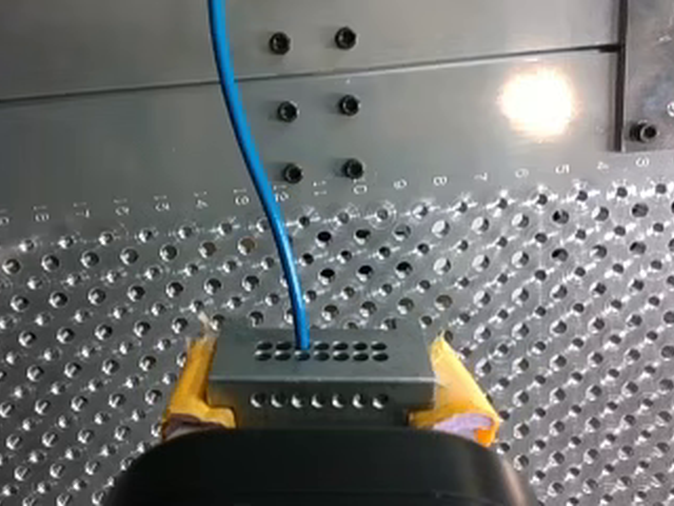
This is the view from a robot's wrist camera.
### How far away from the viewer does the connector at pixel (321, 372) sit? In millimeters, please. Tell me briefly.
Relative to the camera, the connector at pixel (321, 372) sits at a depth of 114 millimeters.

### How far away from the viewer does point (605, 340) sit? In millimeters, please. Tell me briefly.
Relative to the camera, point (605, 340) sits at a depth of 347 millimeters.

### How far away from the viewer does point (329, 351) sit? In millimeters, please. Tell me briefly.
Relative to the camera, point (329, 351) sits at a depth of 120 millimeters.

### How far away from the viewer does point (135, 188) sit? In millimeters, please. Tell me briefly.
Relative to the camera, point (135, 188) sits at a depth of 313 millimeters.

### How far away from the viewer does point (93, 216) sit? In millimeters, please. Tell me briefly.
Relative to the camera, point (93, 216) sits at a depth of 315 millimeters.

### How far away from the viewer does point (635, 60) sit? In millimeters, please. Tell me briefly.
Relative to the camera, point (635, 60) sits at a depth of 307 millimeters.

